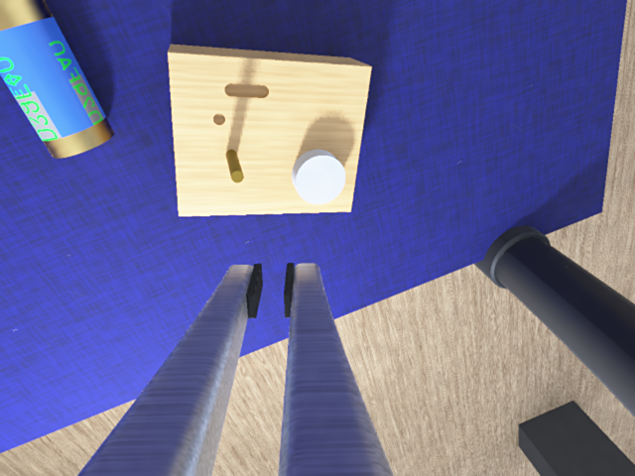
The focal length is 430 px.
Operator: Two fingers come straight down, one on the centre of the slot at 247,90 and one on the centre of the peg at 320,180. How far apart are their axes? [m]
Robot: 0.094
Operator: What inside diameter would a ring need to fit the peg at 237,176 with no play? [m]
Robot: 0.009
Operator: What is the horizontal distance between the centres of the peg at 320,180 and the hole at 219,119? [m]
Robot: 0.097
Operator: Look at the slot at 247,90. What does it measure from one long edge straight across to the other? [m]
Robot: 0.010
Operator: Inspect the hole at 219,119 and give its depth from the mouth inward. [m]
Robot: 0.004
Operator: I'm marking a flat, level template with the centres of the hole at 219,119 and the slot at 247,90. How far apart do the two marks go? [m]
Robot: 0.032
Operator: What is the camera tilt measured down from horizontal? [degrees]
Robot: 57
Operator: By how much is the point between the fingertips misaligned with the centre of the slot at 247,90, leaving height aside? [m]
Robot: 0.024
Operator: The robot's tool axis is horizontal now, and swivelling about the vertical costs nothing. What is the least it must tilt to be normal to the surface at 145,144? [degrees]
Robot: 90
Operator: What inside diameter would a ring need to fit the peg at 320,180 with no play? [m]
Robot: 0.045
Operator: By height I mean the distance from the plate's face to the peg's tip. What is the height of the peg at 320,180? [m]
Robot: 0.017
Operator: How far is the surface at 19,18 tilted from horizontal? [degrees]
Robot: 28
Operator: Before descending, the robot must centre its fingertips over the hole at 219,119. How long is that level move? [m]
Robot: 0.025
